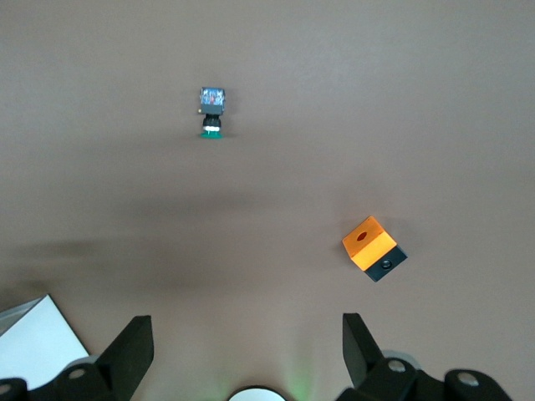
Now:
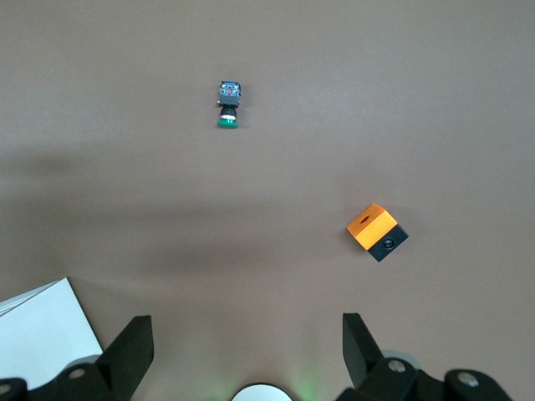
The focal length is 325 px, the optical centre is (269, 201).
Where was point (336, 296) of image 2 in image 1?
[330, 307]
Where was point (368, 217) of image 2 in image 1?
[365, 234]
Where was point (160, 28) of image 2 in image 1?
[126, 22]
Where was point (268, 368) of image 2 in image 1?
[262, 372]
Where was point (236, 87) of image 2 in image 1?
[219, 93]
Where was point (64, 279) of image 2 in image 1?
[47, 296]
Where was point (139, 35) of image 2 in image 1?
[102, 30]
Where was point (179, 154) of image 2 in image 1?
[159, 167]
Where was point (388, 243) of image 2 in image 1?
[385, 264]
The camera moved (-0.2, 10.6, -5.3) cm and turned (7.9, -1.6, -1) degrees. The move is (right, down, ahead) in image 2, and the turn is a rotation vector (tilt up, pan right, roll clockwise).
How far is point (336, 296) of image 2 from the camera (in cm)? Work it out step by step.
Match in image 1: (330, 307)
Lens distortion: small
Corrected for the turn = (330, 307) rotated by (-7.9, 1.6, 1) degrees = (341, 361)
Parallax in y = 361 - 296 = 65 px
Pixels from centre = 361 - 201 = 160 px
Depth = (focal length * move down - pixels from centre * move ahead) / parallax = (325 * 10.6 - 160 * (-5.3)) / 65 = (3445 - (-848)) / 65 = 4293 / 65 = 66.0 cm
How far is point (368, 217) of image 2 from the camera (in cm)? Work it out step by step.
Match in image 1: (365, 234)
Lens distortion: small
Corrected for the turn = (365, 234) rotated by (-7.9, 1.6, 1) degrees = (376, 283)
Parallax in y = 283 - 217 = 66 px
Pixels from centre = 283 - 201 = 82 px
Depth = (focal length * move down - pixels from centre * move ahead) / parallax = (325 * 10.6 - 82 * (-5.3)) / 66 = (3445 - (-434.6)) / 66 = 3879.6 / 66 = 58.8 cm
